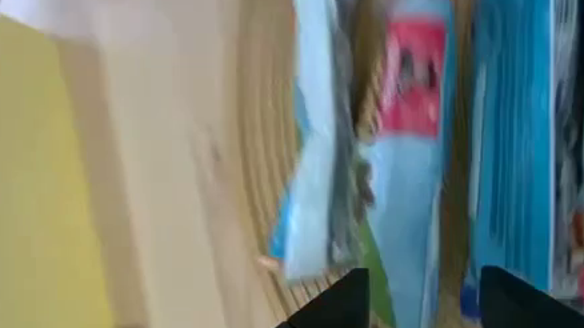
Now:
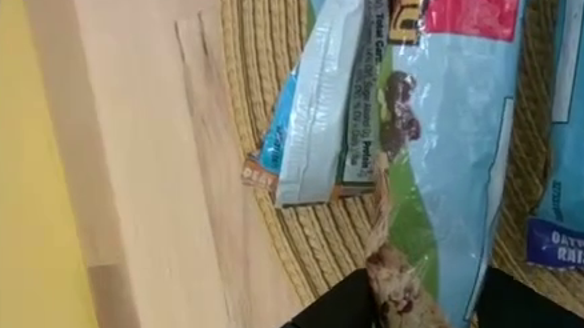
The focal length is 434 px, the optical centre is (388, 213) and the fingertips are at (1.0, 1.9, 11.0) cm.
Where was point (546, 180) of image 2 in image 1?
[467, 259]
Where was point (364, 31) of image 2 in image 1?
[338, 154]
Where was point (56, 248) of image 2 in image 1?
[93, 312]
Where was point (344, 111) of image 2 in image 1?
[328, 212]
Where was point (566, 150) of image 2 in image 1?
[477, 237]
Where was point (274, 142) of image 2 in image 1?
[279, 236]
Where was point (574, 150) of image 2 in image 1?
[481, 238]
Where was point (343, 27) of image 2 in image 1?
[322, 154]
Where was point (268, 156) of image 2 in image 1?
[276, 247]
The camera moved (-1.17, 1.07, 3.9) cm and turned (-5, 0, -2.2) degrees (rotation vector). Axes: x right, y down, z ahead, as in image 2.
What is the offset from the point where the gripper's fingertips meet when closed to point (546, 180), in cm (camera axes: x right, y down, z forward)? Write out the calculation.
In image 1: (467, 259)
Lens distortion: small
With the camera's turn undone = (467, 259) rotated by (5, 0, 2.2) degrees = (465, 224)
Shift in x = 465 − 546 = -81 px
Pixels from centre = 465 − 388 = 77 px
Depth = (focal length × move right − pixels from centre × move ahead) / shift = (434 × (-1.17) − 77 × 3.9) / (-81) = (-507.78 − 300.3) / (-81) = -808.08 / (-81) = 10.0 cm
Right of the camera = (x − centre x) × depth / focal length = (546 − 388) × 10.0 / 434 = 3.6 cm
Down from the camera = (y − centre y) × depth / focal length = (180 − 213) × 10.0 / 434 = -0.8 cm
From the fingertips = (right, down, depth) − fingertips = (3.6, -0.8, 10.0) − (1.0, 1.9, 11.0) = (2.6, -2.7, -1.0) cm
Is that point where the fingertips would close? no
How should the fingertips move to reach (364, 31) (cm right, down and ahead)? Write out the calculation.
In image 1: (338, 154)
Lens distortion: small
With the camera's turn undone = (338, 154) rotated by (5, 0, 2.2) degrees = (340, 113)
Shift in y = 113 − 31 = 82 px
Pixels from centre = 113 − 213 = -100 px
Depth = (focal length × move down − pixels from centre × move ahead) / shift = (434 × 1.07 − (-100) × 3.9) / 82 = (464.38 − (-390)) / 82 = 854.38 / 82 = 10.4 cm
Right of the camera = (x − centre x) × depth / focal length = (364 − 388) × 10.4 / 434 = -0.6 cm
Down from the camera = (y − centre y) × depth / focal length = (31 − 213) × 10.4 / 434 = -4.4 cm
From the fingertips = (right, down, depth) − fingertips = (-0.6, -4.4, 10.4) − (1.0, 1.9, 11.0) = (-1.6, -6.3, -0.6) cm
Is that point where the fingertips would close? no
